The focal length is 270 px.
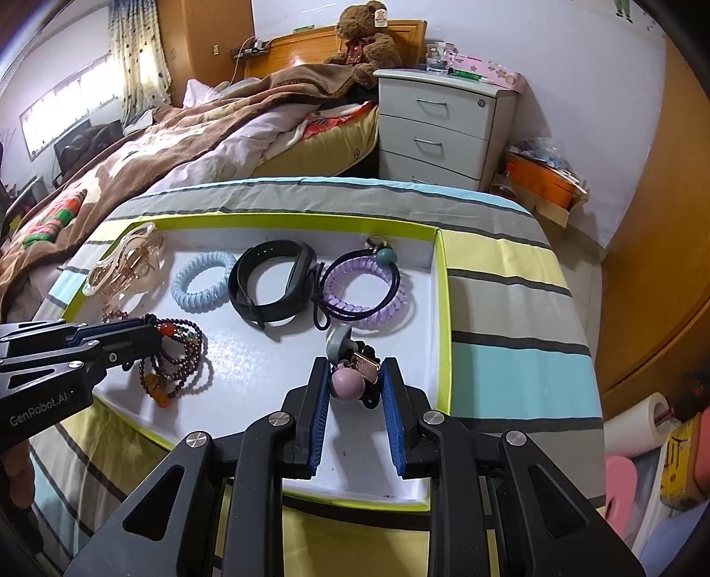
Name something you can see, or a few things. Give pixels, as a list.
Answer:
- bobble tie [349,382]

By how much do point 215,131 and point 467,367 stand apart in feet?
3.037

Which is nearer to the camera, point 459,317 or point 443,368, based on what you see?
point 443,368

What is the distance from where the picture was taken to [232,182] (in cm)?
28.3

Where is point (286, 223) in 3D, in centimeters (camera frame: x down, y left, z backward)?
(-5.1, 4.5, -17.8)

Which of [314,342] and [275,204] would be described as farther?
[275,204]

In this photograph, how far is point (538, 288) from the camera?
168mm

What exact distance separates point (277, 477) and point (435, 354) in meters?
0.093

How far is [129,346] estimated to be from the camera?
113 mm

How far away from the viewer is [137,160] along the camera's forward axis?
1.772ft

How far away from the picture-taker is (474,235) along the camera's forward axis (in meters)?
0.206

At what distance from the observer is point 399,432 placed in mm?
73

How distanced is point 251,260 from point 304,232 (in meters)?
0.042

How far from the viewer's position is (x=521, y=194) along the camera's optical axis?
31.83 inches

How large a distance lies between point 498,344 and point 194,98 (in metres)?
2.102

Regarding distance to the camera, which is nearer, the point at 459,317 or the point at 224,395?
the point at 224,395

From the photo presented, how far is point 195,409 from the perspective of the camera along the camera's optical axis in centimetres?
12.3

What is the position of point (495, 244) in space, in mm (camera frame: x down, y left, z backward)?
(-44, -116, -199)
